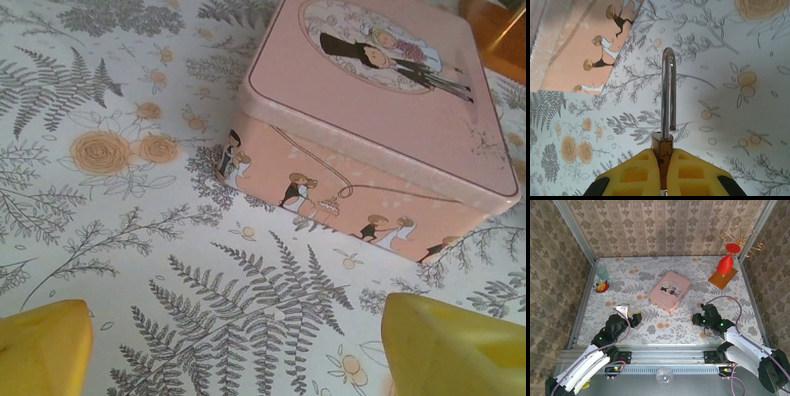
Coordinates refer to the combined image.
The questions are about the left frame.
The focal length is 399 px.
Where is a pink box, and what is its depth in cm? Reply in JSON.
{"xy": [379, 120], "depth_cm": 24.1}
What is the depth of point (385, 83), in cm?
27.2
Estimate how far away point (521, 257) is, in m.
0.321
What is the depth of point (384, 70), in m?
0.282
